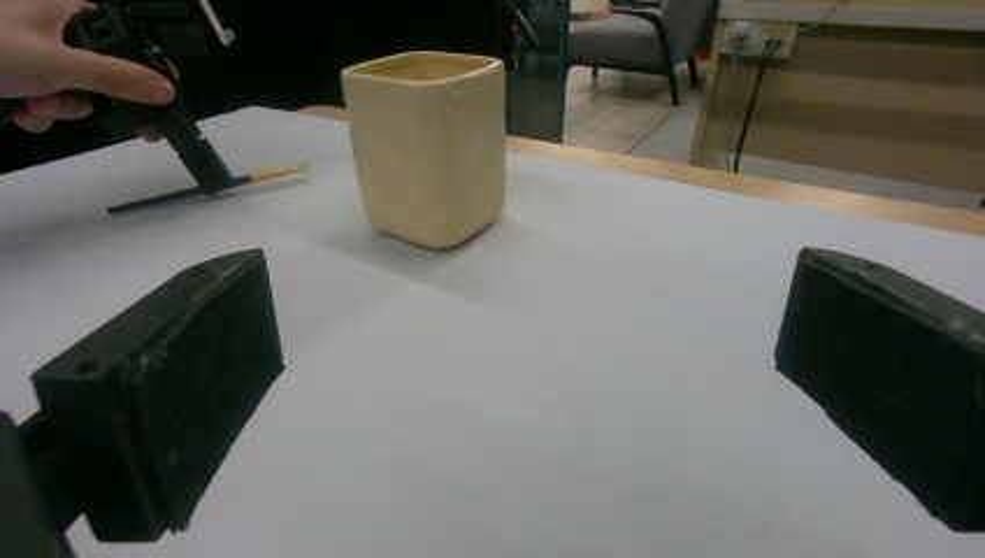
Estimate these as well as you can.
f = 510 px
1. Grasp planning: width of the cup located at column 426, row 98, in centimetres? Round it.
10cm.
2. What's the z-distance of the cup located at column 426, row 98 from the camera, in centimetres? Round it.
28cm.
